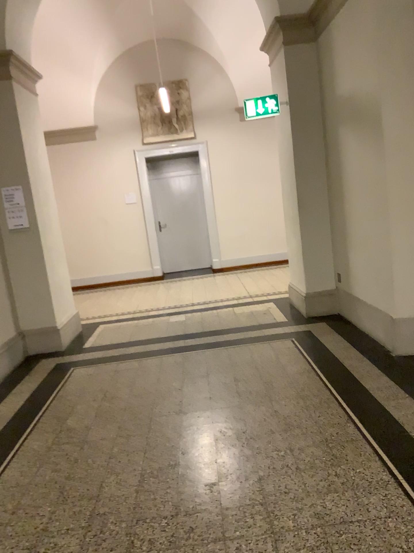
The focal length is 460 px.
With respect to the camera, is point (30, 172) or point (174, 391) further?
point (30, 172)

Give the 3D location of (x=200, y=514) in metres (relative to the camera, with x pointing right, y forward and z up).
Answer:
(-0.02, 2.02, -1.07)

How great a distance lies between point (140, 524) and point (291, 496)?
0.68 meters

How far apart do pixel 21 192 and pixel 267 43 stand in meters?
2.94

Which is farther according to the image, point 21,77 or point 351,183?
point 21,77

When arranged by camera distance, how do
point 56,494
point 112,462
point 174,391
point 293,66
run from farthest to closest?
point 293,66, point 174,391, point 112,462, point 56,494

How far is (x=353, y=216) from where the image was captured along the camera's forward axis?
4.06 meters

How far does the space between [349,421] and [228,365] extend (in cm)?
129

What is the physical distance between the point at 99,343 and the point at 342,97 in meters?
3.30

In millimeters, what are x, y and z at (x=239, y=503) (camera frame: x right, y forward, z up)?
(149, 2055, -1040)

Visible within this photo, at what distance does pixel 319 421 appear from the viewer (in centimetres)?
267

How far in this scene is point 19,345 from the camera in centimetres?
460

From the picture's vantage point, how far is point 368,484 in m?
2.07

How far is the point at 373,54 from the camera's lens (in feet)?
11.0

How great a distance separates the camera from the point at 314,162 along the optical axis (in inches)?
187

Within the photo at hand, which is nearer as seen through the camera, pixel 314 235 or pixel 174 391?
pixel 174 391

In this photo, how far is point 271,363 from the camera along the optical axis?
367 cm

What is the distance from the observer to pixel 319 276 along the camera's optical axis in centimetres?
486

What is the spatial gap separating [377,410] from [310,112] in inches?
123

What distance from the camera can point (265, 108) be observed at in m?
4.82

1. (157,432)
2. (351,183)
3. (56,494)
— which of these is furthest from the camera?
(351,183)

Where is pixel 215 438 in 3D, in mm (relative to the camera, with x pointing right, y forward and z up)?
(55, 2625, -959)

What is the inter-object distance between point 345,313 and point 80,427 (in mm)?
2888
